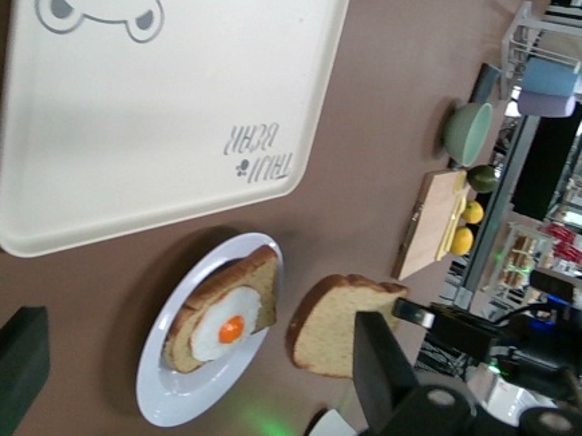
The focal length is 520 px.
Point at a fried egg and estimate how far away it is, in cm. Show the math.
Pixel: (228, 321)
Opposite edges: (192, 350), (260, 296)
Size in pixels = sqrt((260 - 192)^2 + (350 - 296)^2) = 87 px
Physical size: about 9.1 cm
Depth = focal length * physical size / size in pixels = 520 * 9.1 / 87 = 54.4 cm
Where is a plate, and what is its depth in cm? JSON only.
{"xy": [174, 397], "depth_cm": 53.3}
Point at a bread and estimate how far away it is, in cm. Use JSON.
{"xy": [254, 270], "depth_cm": 54.0}
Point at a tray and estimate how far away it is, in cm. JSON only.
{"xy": [174, 24], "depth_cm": 40.4}
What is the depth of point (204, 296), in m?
0.51
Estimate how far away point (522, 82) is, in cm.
120.9
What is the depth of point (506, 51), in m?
1.18
